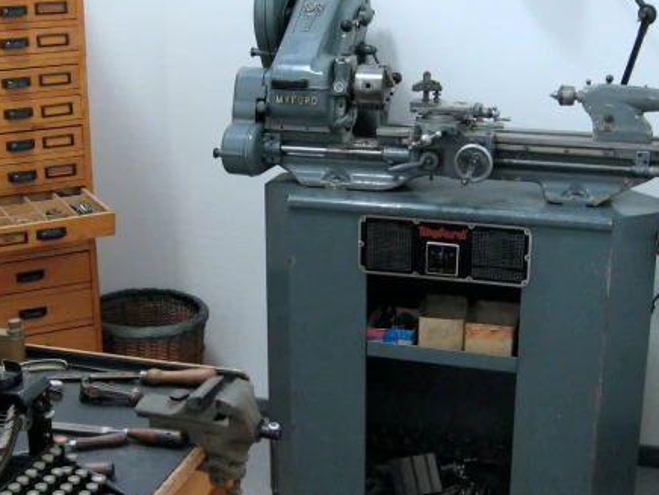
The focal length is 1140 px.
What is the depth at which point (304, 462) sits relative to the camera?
3.12 m

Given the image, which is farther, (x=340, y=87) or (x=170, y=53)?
(x=170, y=53)

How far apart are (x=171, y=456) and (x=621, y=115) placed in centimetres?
149

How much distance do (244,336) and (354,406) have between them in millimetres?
878

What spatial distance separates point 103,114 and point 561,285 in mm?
1681

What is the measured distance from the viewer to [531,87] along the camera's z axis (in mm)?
3281

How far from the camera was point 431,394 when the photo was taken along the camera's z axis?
3.35 m

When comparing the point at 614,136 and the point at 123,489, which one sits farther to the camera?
the point at 614,136

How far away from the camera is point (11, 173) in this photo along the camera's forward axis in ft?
10.6

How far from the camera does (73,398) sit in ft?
6.67

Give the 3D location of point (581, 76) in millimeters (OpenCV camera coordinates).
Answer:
(704, -478, 3242)

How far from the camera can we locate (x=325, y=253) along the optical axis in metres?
2.95

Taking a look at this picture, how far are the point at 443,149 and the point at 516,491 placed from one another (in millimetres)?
908

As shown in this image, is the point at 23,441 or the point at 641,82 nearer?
the point at 23,441

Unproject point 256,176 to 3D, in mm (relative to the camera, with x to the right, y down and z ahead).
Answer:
(-212, -205, 3302)

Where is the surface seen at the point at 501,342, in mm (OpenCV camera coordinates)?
(434, 241, 2911)

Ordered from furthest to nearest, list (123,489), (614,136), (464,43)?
(464,43)
(614,136)
(123,489)

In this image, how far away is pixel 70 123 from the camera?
3.28 m

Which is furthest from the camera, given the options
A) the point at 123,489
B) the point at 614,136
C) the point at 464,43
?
the point at 464,43

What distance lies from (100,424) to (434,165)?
1.24 m

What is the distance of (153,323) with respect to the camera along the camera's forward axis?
12.4ft

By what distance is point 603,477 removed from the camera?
115 inches

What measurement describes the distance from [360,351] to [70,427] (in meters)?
1.22
